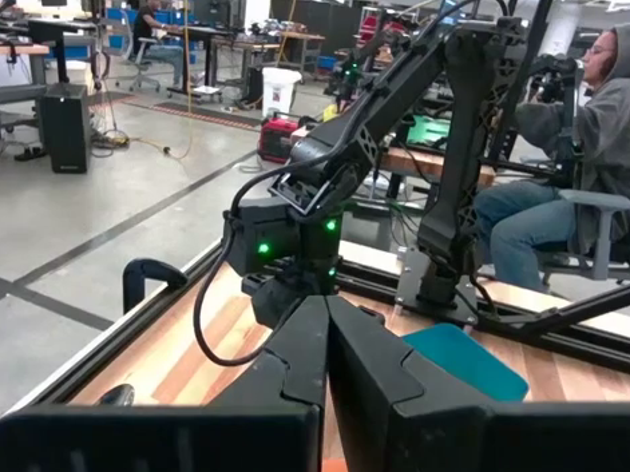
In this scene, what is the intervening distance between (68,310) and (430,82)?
1.916 m

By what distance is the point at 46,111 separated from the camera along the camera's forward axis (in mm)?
3113

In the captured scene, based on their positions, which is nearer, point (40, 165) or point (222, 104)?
point (40, 165)

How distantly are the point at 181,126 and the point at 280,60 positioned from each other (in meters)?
1.563

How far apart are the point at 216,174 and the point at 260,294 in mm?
3435

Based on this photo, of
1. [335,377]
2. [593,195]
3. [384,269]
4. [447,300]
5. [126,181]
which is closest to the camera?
[335,377]

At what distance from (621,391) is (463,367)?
0.823 ft

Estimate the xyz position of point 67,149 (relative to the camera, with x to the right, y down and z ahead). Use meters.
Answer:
(-1.933, -0.679, 3.254)

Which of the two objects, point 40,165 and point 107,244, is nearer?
point 107,244

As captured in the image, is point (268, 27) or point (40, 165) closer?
point (40, 165)

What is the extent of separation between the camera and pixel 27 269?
6.829 ft

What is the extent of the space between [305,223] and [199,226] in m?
2.473

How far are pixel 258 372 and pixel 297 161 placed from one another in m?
0.413

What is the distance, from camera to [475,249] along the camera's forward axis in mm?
657

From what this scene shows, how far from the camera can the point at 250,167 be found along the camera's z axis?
4.030 metres

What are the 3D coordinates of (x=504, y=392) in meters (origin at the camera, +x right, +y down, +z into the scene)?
(0.219, 0.181, 0.511)

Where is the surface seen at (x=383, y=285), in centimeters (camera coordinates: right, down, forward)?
(11.4, 8.4, 74.1)

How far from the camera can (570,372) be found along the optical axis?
0.631 meters

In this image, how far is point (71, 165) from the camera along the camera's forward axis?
3310mm

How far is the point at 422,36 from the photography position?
1.585 ft

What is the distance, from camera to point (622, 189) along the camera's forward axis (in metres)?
1.580

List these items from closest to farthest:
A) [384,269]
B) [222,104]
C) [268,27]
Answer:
[384,269]
[268,27]
[222,104]

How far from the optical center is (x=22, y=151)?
3481 millimetres
